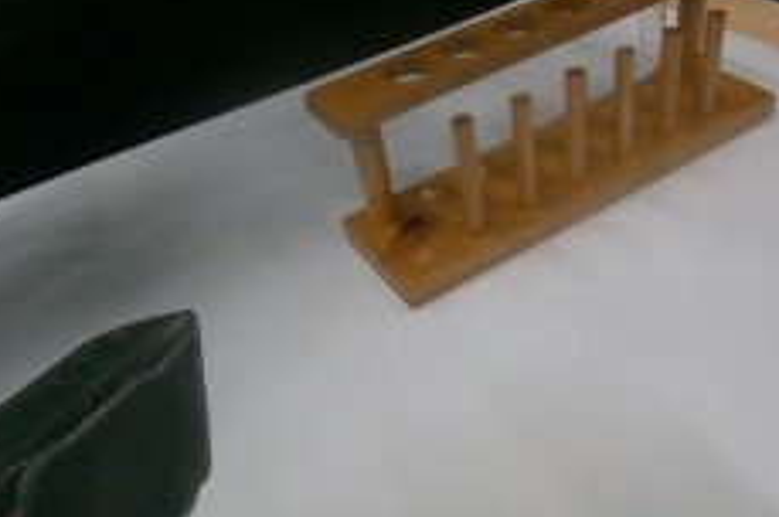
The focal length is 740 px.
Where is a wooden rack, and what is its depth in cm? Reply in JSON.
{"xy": [437, 229], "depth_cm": 35.4}
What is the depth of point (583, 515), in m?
0.252
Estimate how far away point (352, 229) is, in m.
0.364
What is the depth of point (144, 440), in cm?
7.4
